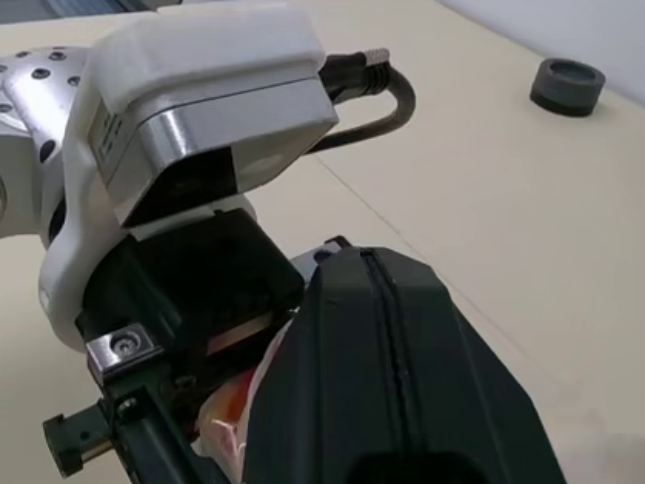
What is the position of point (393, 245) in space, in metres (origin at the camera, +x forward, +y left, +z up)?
(0.414, -0.048, -0.002)

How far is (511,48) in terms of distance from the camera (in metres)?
0.747

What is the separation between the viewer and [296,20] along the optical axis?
4.46 inches

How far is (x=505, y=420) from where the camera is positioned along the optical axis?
65 mm

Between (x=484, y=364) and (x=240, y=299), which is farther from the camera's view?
(x=240, y=299)

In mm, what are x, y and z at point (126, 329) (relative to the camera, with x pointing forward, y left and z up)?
(136, 44, -19)

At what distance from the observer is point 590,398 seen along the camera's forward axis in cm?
33.9

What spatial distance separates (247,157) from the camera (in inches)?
4.51

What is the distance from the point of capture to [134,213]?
120 mm

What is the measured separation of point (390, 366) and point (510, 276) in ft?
1.186

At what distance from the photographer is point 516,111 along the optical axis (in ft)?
1.990

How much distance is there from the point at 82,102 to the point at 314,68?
0.149 ft

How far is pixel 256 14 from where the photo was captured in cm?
10.9

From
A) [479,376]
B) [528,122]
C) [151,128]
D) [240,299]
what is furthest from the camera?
[528,122]

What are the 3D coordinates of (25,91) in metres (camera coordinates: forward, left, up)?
(0.187, 0.096, 0.048)

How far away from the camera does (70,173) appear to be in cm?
13.7

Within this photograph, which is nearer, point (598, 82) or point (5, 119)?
point (5, 119)

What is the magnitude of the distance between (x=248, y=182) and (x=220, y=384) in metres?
0.049

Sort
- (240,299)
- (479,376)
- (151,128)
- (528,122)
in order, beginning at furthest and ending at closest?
(528,122), (240,299), (151,128), (479,376)

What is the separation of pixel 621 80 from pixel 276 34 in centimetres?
68.5

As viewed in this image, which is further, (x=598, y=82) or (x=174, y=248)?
(x=598, y=82)

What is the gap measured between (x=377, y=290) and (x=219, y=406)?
7.6cm

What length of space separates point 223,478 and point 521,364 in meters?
0.267
